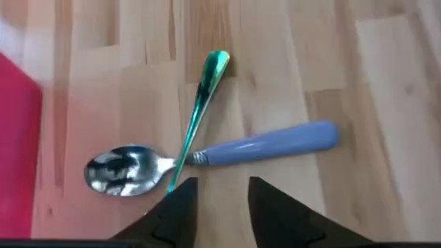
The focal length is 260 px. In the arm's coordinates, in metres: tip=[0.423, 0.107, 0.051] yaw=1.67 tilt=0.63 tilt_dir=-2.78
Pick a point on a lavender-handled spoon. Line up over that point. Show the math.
Lavender-handled spoon: at (257, 146)
Where the gripper would land: (236, 197)
Gap right in the image ~ 0.015 m
Gap up in the image ~ 0.032 m
Image right, in the arm's axes = (cos(yaw), sin(yaw)) = (cos(1.67), sin(1.67)) = (-0.099, 0.995)
Image up, in the arm's axes = (-sin(yaw), cos(yaw)) = (-0.995, -0.099)
Move = gap right * image right + gap up * image up = 0.015 * (-0.099, 0.995) + 0.032 * (-0.995, -0.099) = (-0.033, 0.012) m
Target = tip + move = (0.423, 0.107) + (-0.033, 0.012) = (0.390, 0.119) m
Length of the move = sqrt((-0.033)**2 + 0.012**2) = 0.035 m
Lined up before the move (within 0.02 m)? 0.035 >= 0.02, so no
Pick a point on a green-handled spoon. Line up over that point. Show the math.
Green-handled spoon: at (200, 103)
Where the gripper would land: (236, 197)
Gap right in the image ~ -0.022 m
Gap up in the image ~ 0.064 m
Image right, in the arm's axes = (cos(yaw), sin(yaw)) = (cos(1.67), sin(1.67)) = (-0.099, 0.995)
Image up, in the arm's axes = (-sin(yaw), cos(yaw)) = (-0.995, -0.099)
Move = gap right * image right + gap up * image up = -0.022 * (-0.099, 0.995) + 0.064 * (-0.995, -0.099) = (-0.062, -0.028) m
Target = tip + move = (0.423, 0.107) + (-0.062, -0.028) = (0.361, 0.079) m
Length of the move = sqrt((-0.062)**2 + (-0.028)**2) = 0.068 m
Lined up before the move (within 0.02 m)? 0.068 >= 0.02, so no
